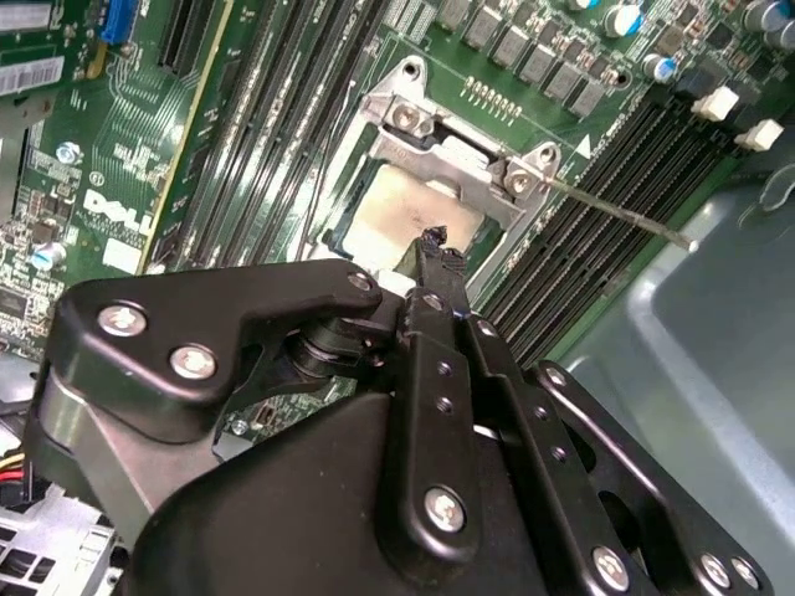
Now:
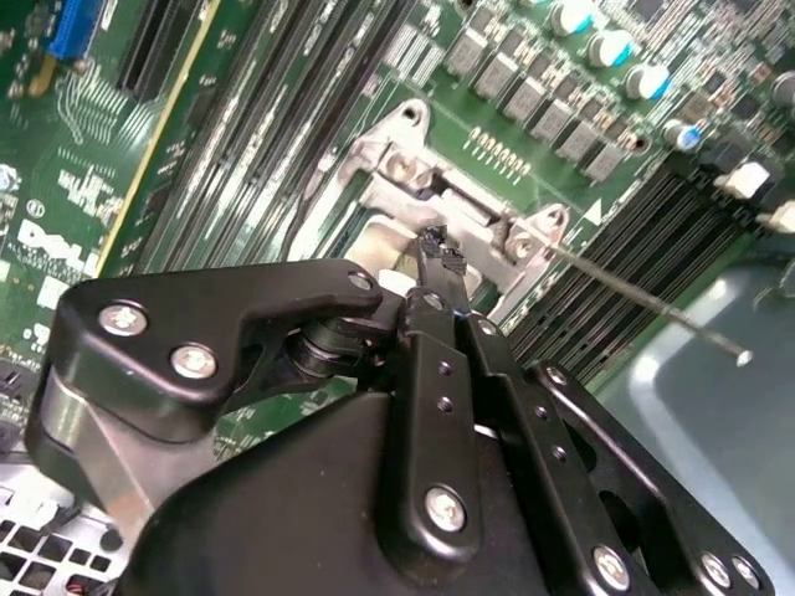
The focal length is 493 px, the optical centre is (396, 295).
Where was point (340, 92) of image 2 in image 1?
[347, 54]
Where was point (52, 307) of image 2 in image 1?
[115, 265]
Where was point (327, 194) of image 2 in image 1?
[342, 147]
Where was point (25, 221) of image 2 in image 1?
[89, 191]
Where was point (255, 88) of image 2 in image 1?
[273, 57]
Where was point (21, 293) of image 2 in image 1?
[89, 254]
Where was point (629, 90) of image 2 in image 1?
[607, 29]
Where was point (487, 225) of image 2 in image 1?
[486, 167]
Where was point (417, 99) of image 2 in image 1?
[416, 55]
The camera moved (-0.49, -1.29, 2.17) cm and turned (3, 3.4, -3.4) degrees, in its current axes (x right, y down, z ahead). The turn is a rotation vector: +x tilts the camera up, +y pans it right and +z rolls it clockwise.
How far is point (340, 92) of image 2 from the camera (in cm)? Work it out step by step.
Match in image 1: (347, 54)
Lens distortion: small
Corrected for the turn = (347, 54) rotated by (-3, -3.4, 3.4) degrees = (332, 80)
Parallax in y = 80 − 92 = -12 px
Pixels from centre = 80 − 295 = -215 px
Depth = (focal length × move down − pixels from centre × move ahead) / parallax = (493 × (-1.29) − (-215) × 2.17) / (-12) = (-635.97 − (-466.55)) / (-12) = -169.42 / (-12) = 14.1 cm
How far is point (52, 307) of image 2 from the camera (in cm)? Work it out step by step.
Match in image 1: (115, 265)
Lens distortion: small
Corrected for the turn = (115, 265) rotated by (-3, -3.4, 3.4) degrees = (77, 272)
Parallax in y = 272 − 307 = -35 px
Pixels from centre = 272 − 295 = -23 px
Depth = (focal length × move down − pixels from centre × move ahead) / parallax = (493 × (-1.29) − (-23) × 2.17) / (-35) = (-635.97 − (-49.91)) / (-35) = -586.06 / (-35) = 16.7 cm
